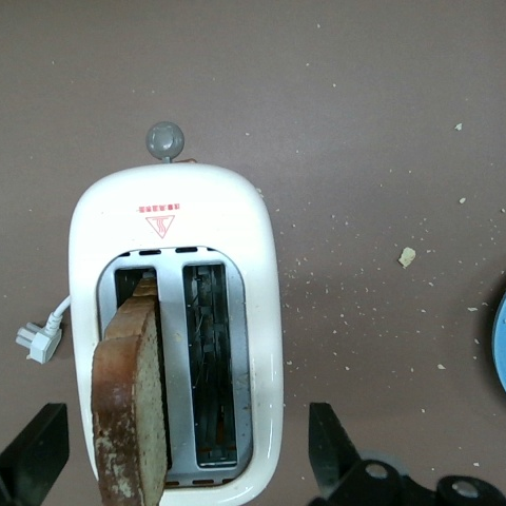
1. Is the gripper located right or left of the slice in the camera view?
right
2. In the wrist camera's frame, what's the left/right, up/down and forward/back translation from the slice at (125, 403) to the grey knob at (166, 136)?
1 cm to the right, 14 cm up, 8 cm forward
